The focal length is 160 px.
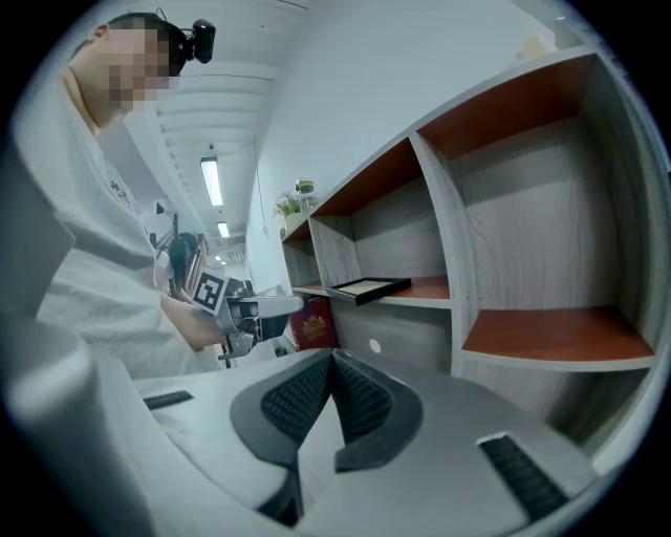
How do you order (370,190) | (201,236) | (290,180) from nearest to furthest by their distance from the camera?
(370,190)
(290,180)
(201,236)

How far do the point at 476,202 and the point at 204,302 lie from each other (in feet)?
1.527

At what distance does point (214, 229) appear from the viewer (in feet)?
10.972

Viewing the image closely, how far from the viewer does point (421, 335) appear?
12.88 inches

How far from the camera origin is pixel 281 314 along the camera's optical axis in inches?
9.53

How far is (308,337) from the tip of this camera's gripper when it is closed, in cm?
56.5

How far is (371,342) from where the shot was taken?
0.484 metres

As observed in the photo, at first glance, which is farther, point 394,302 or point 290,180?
point 290,180

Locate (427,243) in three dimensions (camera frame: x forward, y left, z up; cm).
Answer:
(28.6, -17.9, 4.7)

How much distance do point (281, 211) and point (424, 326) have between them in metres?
0.636

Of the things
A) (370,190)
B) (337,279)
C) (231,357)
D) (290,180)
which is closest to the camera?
(231,357)

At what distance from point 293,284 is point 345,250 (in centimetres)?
32.1

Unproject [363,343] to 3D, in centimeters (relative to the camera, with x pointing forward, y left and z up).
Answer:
(52.0, -9.4, -26.7)

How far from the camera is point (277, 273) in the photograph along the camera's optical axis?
1.371m

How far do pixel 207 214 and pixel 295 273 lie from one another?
10.986 feet

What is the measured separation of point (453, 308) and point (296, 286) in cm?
58.8

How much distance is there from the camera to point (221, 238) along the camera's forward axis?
11.561 feet

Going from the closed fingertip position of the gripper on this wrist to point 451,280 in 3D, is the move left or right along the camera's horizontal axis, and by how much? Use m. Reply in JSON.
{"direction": "right", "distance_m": 0.134}

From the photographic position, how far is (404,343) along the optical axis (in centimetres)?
37.4

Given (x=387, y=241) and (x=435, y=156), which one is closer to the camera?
(x=435, y=156)

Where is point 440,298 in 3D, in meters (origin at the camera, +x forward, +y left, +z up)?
(0.168, -0.125, -0.037)

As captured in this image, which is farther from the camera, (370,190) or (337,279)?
(337,279)

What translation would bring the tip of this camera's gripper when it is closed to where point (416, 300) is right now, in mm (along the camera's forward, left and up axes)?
(85, -112, 10)

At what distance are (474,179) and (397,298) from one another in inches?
9.18

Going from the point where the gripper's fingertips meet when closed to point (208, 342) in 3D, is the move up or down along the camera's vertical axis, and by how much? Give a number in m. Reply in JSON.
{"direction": "down", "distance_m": 0.079}

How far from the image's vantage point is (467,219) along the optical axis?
199mm

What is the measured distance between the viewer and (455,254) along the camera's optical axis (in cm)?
14.8
